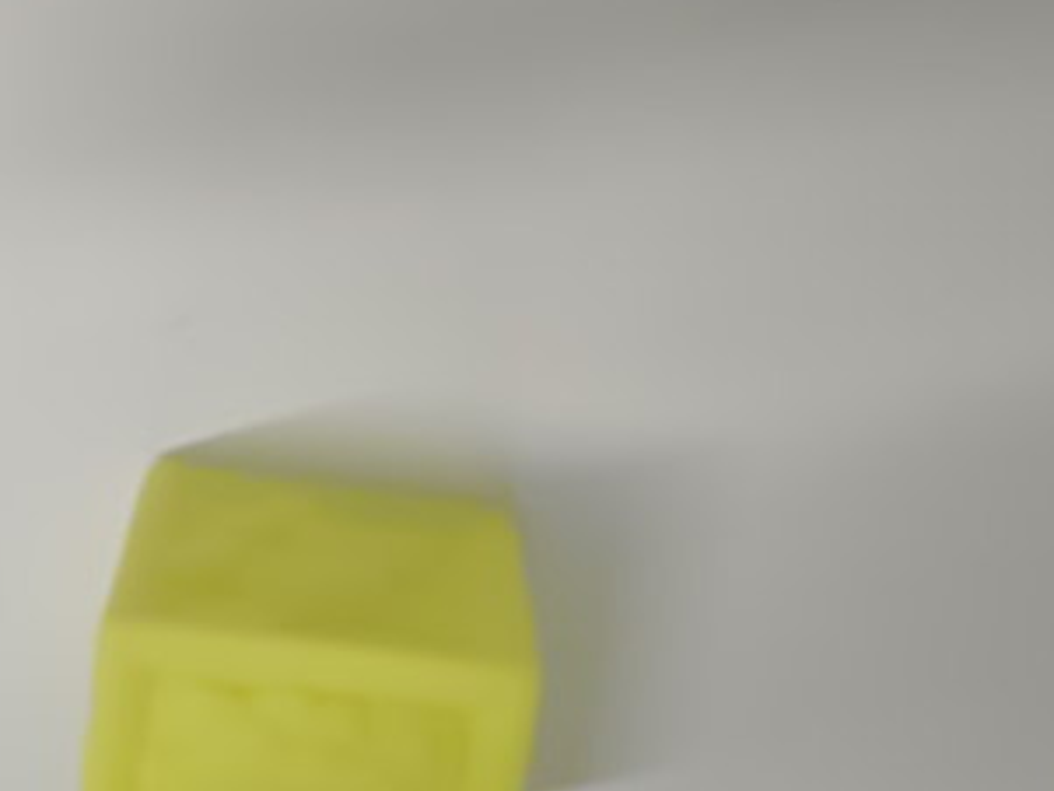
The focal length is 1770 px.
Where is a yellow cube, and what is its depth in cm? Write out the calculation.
Position in the image: (313, 698)
Opposite edges: (91, 729), (525, 789)
Size in the image = √((525 - 91)² + (789 - 729)²) = 438 px
Actual size ≈ 5.5 cm
Depth = focal length · actual size / size in the image = 1770 · 5.5 / 438 = 22.2 cm
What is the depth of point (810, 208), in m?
0.252
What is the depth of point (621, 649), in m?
0.272
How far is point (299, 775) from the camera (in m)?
0.218
